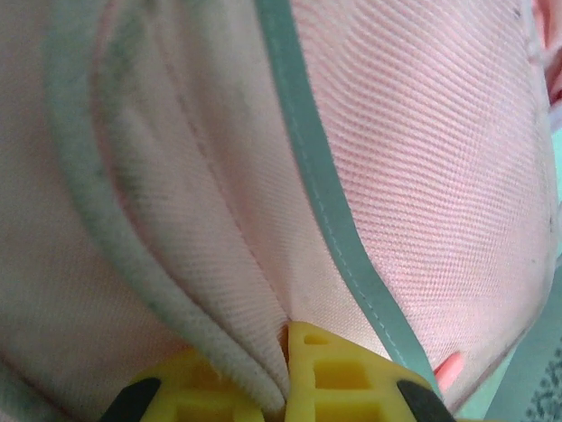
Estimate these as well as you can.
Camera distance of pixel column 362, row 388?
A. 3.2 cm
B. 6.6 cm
B
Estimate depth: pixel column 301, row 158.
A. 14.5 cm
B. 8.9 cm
B
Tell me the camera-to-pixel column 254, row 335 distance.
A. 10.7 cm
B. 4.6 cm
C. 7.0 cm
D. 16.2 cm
C
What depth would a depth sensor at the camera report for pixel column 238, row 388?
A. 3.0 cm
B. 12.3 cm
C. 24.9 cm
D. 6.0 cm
D
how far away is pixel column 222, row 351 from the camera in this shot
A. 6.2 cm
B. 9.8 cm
A
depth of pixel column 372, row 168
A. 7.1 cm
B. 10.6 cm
B
